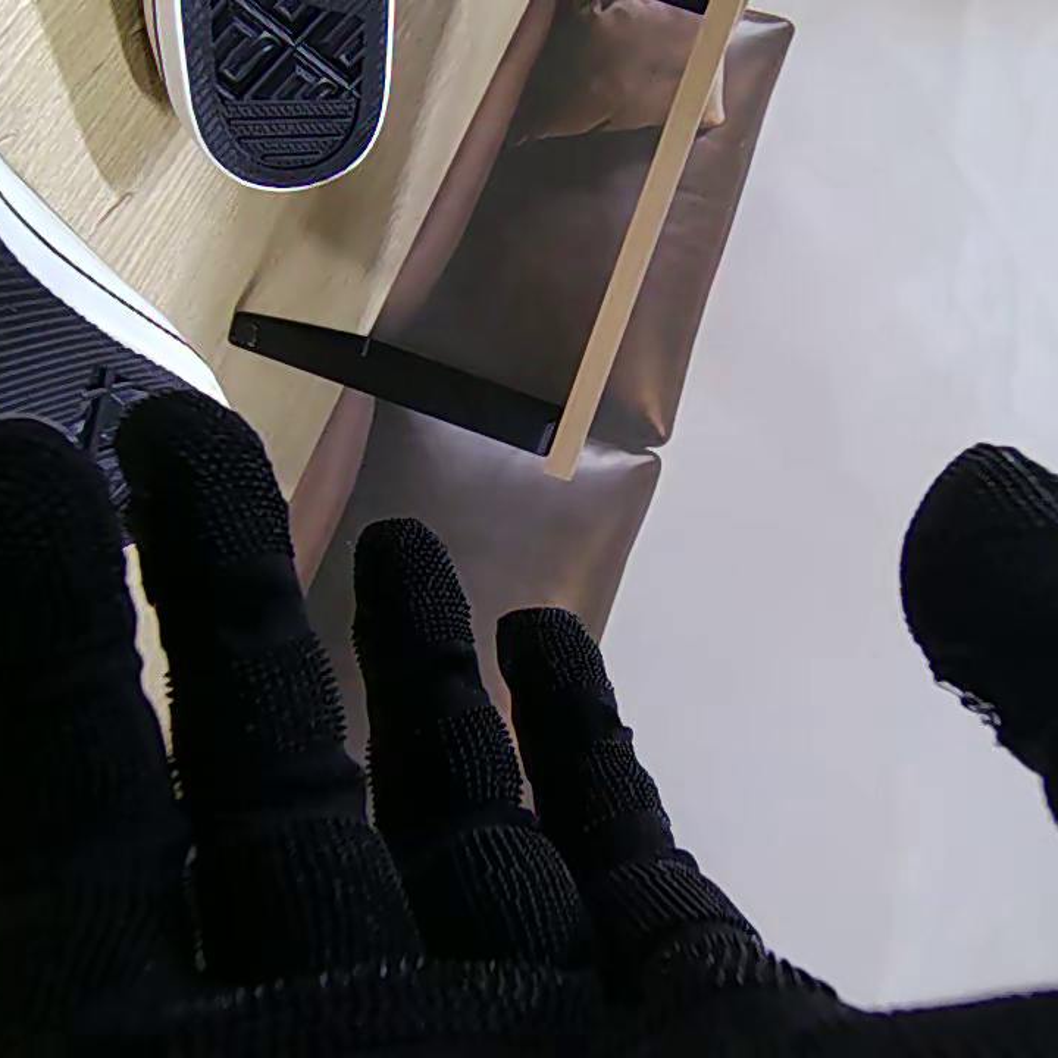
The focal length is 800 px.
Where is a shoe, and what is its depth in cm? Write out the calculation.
Location: (276, 63)
Opposite edges: (169, 95), (387, 95)
Apparent size = 387 - 169 = 218 px
Physical size: about 6.5 cm
Distance from the camera = focal length * physical size / apparent size = 800 * 6.5 / 218 = 23.9 cm
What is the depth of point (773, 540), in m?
0.515
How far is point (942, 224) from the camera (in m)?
0.575
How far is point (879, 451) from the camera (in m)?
0.527
